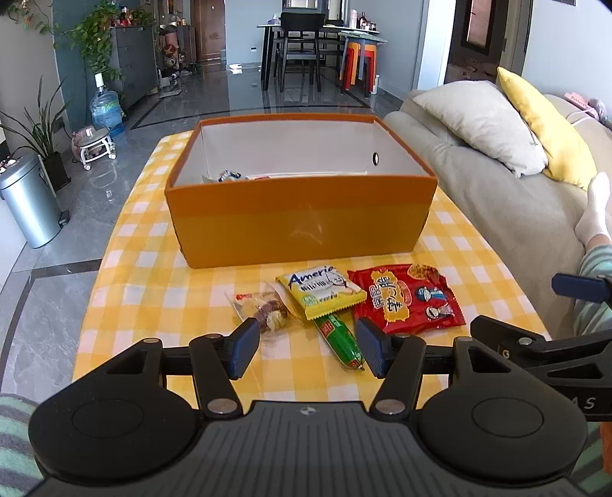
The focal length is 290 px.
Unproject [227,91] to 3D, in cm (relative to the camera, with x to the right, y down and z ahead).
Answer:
(-86.9, -177.3, 262.5)

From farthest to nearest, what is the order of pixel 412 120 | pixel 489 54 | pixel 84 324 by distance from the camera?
pixel 489 54, pixel 412 120, pixel 84 324

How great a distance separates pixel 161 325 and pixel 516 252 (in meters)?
0.610

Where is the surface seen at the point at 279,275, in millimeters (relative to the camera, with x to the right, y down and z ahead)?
(-32, 22, 316)

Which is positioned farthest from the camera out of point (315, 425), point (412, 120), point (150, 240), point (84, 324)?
point (412, 120)

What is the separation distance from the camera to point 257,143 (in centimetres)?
43.8

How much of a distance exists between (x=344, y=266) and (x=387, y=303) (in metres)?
0.083

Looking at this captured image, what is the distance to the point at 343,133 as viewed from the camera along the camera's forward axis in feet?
1.468

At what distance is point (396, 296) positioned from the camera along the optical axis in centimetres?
28.4

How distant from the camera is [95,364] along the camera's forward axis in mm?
226

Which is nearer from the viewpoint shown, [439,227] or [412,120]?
[439,227]

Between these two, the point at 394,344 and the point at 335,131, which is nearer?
the point at 394,344

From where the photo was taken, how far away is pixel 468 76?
2528 millimetres

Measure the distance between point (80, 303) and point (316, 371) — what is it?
2.960 ft

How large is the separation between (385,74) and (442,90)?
2203mm

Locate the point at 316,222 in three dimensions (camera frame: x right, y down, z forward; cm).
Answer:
(0.9, -3.6, 30.7)

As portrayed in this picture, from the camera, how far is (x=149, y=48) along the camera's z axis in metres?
2.268

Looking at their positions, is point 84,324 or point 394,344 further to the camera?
point 84,324

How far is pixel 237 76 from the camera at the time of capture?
3.279 m

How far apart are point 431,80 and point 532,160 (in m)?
1.879

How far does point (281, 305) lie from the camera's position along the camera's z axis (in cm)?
26.5

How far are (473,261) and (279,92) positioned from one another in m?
2.796

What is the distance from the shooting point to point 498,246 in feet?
1.639
